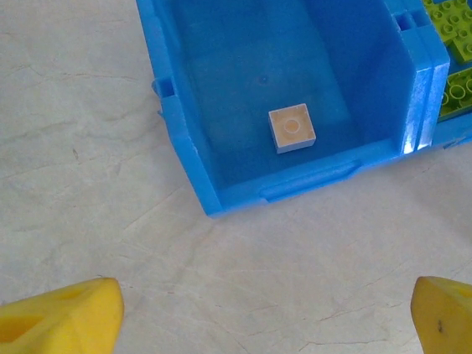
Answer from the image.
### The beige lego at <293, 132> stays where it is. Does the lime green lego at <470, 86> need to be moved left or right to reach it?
left

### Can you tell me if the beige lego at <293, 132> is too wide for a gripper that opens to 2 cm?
yes

